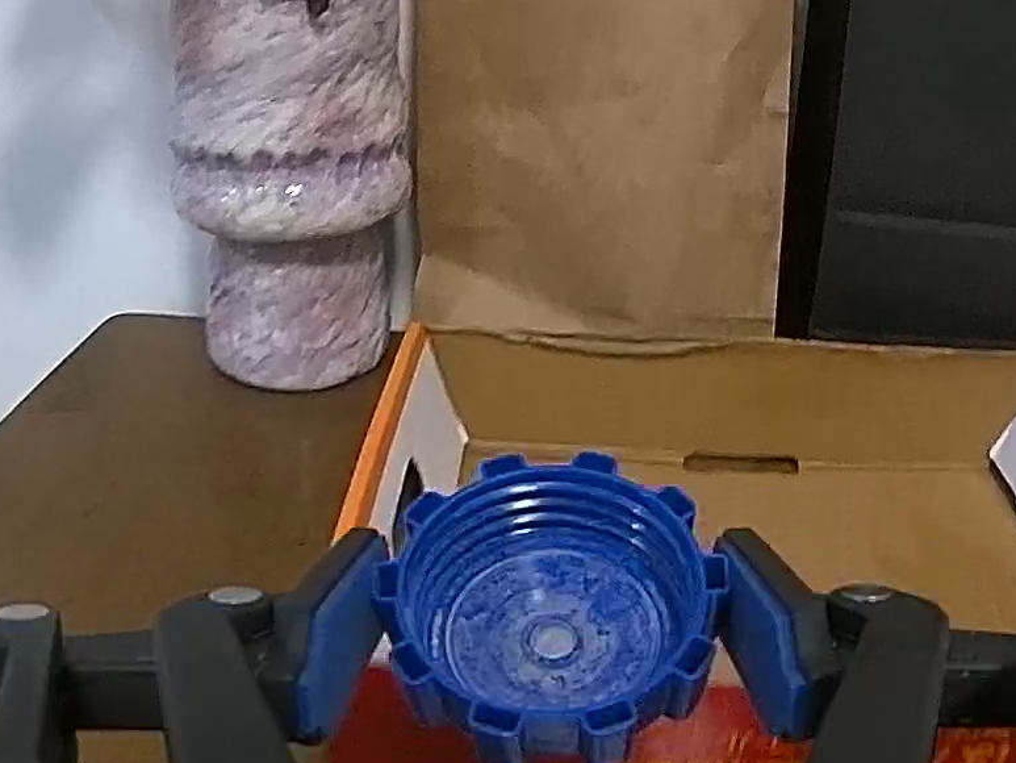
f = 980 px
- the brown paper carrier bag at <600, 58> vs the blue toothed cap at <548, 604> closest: The blue toothed cap
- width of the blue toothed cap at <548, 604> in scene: 0.049 meters
